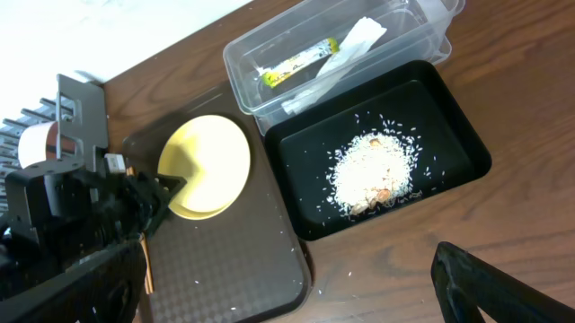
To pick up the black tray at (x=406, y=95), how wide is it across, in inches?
Approx. 7.5 in
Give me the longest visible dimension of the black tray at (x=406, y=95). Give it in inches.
Approx. 11.0 in
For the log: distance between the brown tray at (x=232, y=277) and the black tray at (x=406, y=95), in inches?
Approx. 15.5 in
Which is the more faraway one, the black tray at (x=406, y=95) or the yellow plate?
The yellow plate
